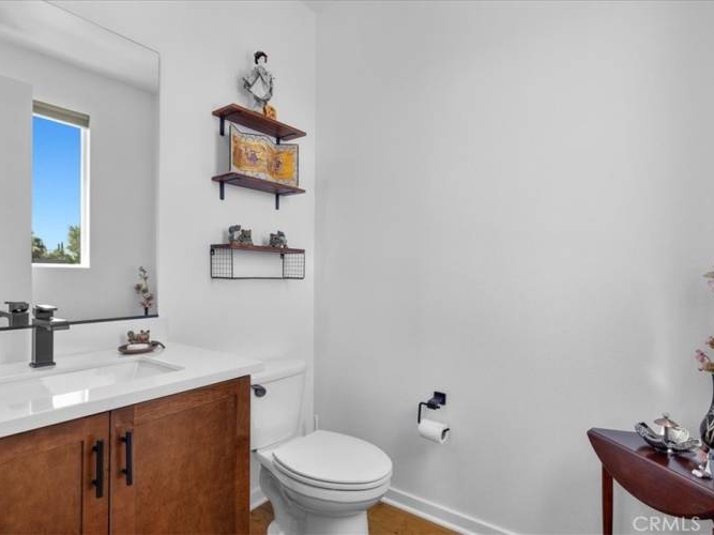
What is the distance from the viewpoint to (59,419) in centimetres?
92

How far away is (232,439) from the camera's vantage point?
1320 millimetres

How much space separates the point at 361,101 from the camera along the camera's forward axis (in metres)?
2.30

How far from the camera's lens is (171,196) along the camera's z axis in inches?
70.5

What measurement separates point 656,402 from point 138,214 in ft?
6.95

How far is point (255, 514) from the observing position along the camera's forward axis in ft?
6.70

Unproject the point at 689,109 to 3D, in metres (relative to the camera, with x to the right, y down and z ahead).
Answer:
(1.17, -0.55, 1.45)

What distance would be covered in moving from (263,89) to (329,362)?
5.03 feet

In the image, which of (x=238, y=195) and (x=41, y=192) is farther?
(x=238, y=195)

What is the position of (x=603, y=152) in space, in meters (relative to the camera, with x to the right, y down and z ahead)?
(0.96, -0.45, 1.61)

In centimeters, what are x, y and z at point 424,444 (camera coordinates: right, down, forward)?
(34, 89, 207)

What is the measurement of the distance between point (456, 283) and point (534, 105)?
2.76 ft

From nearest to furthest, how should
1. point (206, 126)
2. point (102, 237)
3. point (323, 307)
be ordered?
point (102, 237)
point (206, 126)
point (323, 307)

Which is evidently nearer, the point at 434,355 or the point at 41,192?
the point at 41,192

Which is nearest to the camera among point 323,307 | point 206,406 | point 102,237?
point 206,406

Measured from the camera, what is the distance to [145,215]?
1.71 meters

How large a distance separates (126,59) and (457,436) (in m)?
2.17

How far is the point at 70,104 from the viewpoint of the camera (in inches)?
59.3

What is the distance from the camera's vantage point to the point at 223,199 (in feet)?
6.54

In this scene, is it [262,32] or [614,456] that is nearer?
[614,456]

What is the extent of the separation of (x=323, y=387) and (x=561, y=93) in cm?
193

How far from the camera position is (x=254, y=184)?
2.06m

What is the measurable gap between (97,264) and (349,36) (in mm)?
1803
